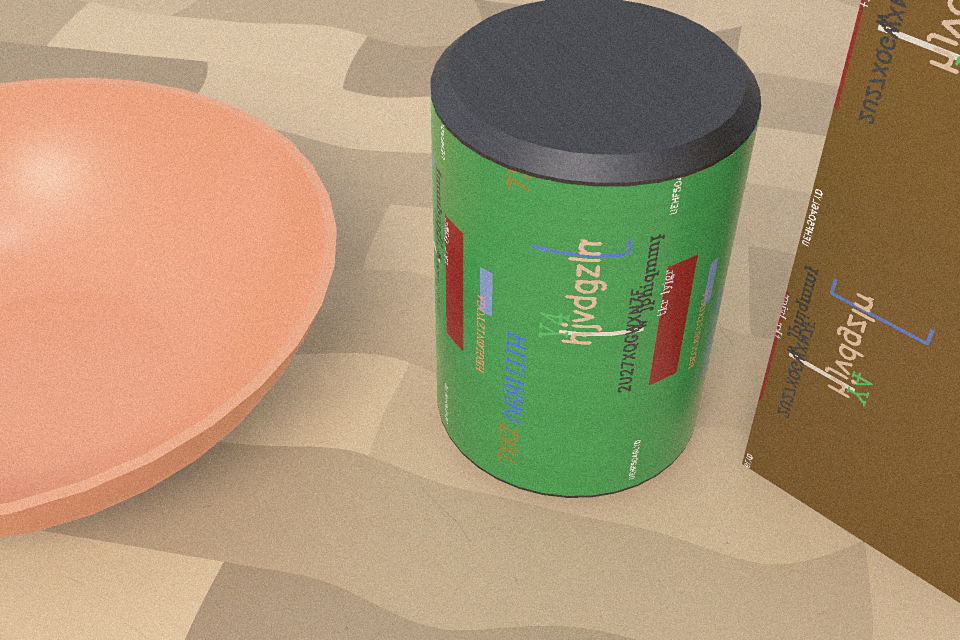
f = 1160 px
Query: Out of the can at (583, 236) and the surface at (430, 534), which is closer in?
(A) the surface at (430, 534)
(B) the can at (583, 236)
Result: (B) the can at (583, 236)
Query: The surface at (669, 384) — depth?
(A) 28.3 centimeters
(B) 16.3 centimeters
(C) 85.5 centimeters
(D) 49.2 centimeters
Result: (A) 28.3 centimeters
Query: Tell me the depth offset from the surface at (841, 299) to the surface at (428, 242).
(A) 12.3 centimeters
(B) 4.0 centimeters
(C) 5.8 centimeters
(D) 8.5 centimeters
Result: (A) 12.3 centimeters
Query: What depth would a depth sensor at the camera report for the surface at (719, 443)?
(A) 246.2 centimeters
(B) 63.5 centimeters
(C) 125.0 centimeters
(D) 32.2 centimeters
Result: (D) 32.2 centimeters
